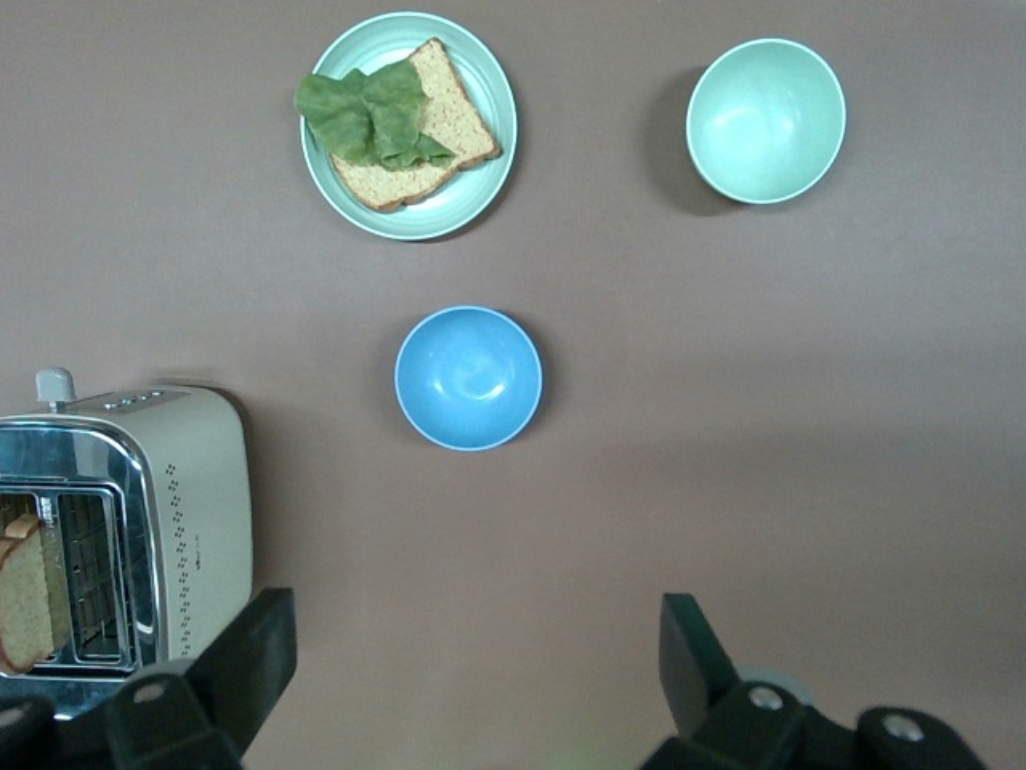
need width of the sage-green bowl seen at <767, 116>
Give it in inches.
Best guess: 5.3 inches.

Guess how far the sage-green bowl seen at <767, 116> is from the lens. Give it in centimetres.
The sage-green bowl seen at <767, 116> sits about 56.6 centimetres away.

